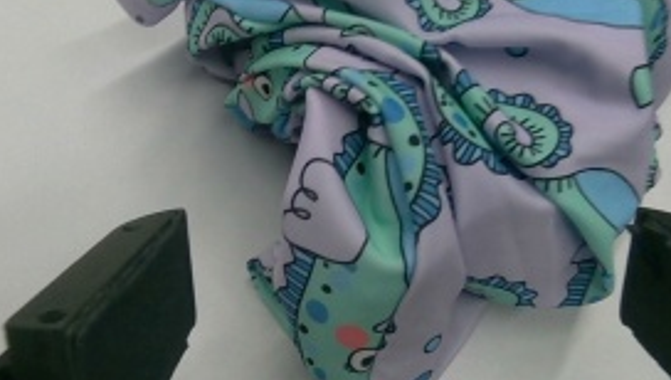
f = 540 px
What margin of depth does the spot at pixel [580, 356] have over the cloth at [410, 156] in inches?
It's 1.9 inches farther away.

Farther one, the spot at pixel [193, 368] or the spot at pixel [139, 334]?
That's the spot at pixel [193, 368].

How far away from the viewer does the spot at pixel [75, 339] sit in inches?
That's 2.5 inches.

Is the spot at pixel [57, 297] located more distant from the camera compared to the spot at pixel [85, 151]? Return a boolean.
false

